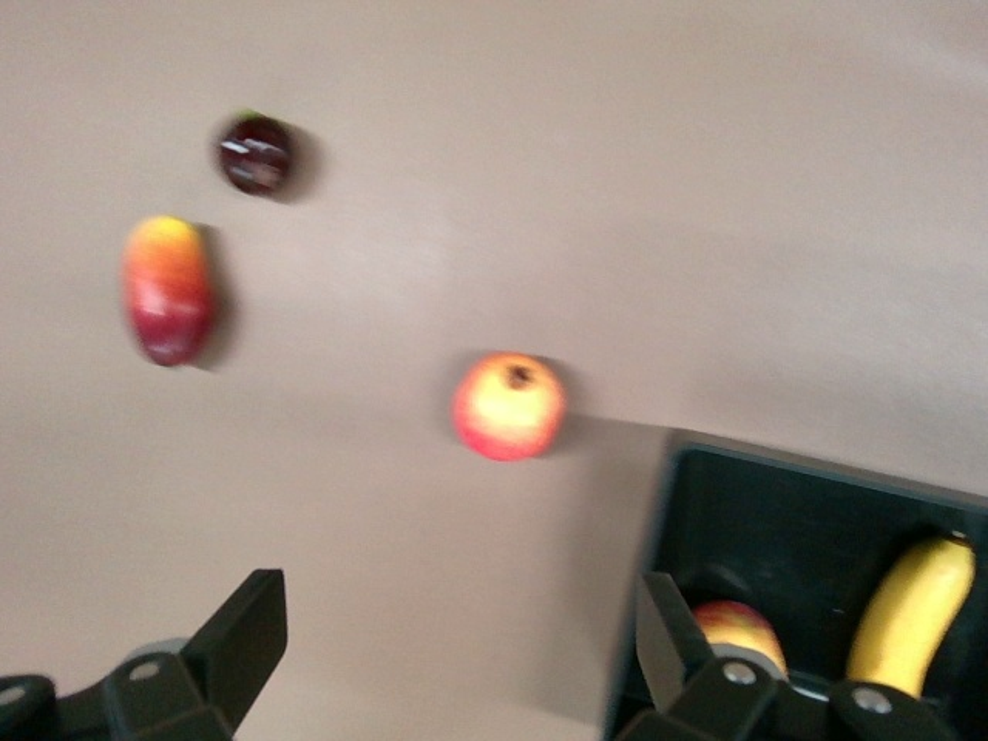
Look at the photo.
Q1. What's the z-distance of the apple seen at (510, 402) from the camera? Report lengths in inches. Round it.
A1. 16 in

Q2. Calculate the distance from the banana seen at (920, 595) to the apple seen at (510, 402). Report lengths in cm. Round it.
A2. 30 cm

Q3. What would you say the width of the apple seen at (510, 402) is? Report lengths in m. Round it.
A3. 0.07 m

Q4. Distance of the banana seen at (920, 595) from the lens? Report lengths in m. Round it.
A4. 0.40 m

